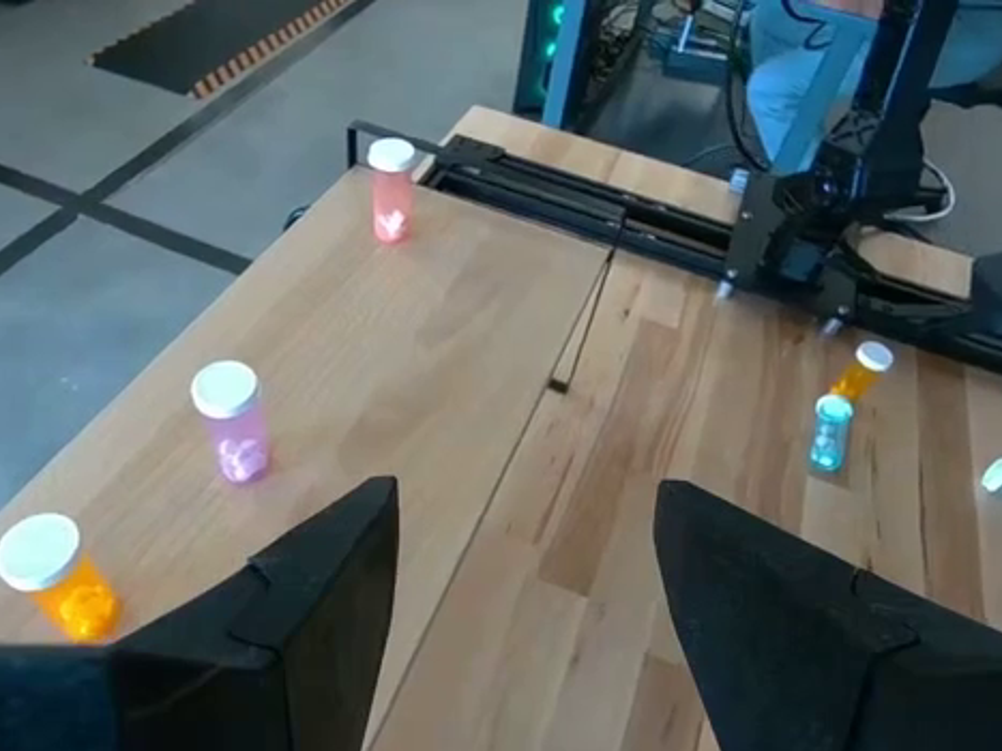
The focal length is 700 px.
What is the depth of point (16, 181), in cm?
201.1
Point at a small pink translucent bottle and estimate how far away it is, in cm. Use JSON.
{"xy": [226, 378], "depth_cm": 29.4}
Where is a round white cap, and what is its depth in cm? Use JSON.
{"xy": [39, 543], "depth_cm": 23.9}
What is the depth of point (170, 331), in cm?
168.8
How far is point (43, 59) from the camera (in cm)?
246.4
